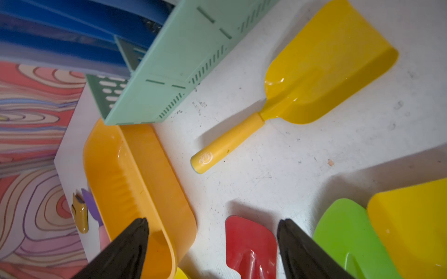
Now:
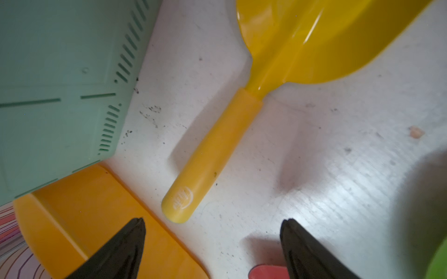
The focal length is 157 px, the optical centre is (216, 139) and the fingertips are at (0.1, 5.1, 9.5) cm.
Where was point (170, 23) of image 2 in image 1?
[230, 64]
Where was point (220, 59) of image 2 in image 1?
[250, 92]
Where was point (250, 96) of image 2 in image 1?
[259, 117]
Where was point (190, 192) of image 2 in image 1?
[211, 156]
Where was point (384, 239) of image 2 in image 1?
[305, 216]
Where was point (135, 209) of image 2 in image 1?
[164, 162]
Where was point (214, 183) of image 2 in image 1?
[224, 158]
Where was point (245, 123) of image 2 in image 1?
[253, 129]
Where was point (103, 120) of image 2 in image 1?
[171, 99]
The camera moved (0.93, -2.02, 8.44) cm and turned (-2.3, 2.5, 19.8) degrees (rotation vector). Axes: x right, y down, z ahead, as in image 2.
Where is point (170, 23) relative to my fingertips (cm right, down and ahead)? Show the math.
In image 1: (230, 64)
Lens distortion: small
With the camera's turn undone = (230, 64) rotated by (2.3, -2.5, -19.8) degrees = (196, 57)
Parallax in y = 57 − 23 = 34 px
Pixels from centre = 57 − 139 = -82 px
Depth = (focal length × move down − pixels from centre × move ahead) ÷ parallax = (157 × (-2.02) − (-82) × 8.44) ÷ 34 = (-317.14 − (-692.08)) ÷ 34 = 374.94 ÷ 34 = 11.0 cm
Right of the camera ≈ -3.2 cm
Down from the camera ≈ -7.6 cm
Offset = (right, down, depth) − fingertips = (-3.2, -7.6, 11.0) − (0.1, 5.1, 9.5) = (-3.3, -12.7, 1.5) cm
Between the fingers? no
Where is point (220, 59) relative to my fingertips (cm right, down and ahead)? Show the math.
In image 1: (250, 92)
Lens distortion: small, but non-square pixels can throw off triangulation
Depth by eye ≈ 10.3 cm
Right of the camera ≈ 0.3 cm
Down from the camera ≈ -4.9 cm
Offset = (right, down, depth) − fingertips = (0.3, -4.9, 10.3) − (0.1, 5.1, 9.5) = (0.2, -10.0, 0.8) cm
Between the fingers? no
